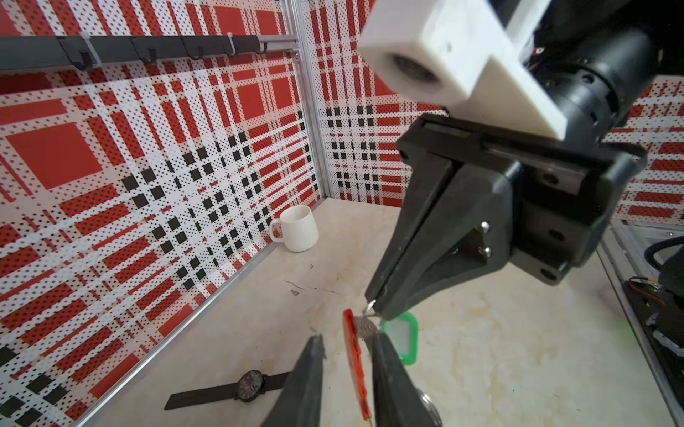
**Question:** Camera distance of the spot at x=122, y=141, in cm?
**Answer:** 39.7 centimetres

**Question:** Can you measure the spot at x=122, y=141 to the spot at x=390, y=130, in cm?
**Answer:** 60.3 centimetres

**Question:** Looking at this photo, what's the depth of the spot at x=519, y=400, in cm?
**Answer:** 31.4 centimetres

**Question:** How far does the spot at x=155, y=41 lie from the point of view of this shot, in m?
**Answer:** 0.375 metres

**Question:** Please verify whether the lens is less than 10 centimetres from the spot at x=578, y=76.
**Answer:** no

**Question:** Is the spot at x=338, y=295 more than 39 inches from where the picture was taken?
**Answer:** no

